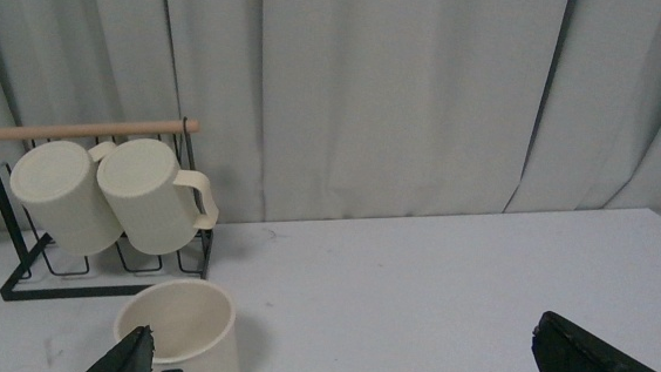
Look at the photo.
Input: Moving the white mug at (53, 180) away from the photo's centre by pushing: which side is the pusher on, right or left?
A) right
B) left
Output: A) right
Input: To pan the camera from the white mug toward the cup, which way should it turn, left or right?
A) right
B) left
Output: A) right
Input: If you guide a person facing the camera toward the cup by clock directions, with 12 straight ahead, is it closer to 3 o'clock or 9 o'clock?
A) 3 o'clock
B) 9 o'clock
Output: A) 3 o'clock
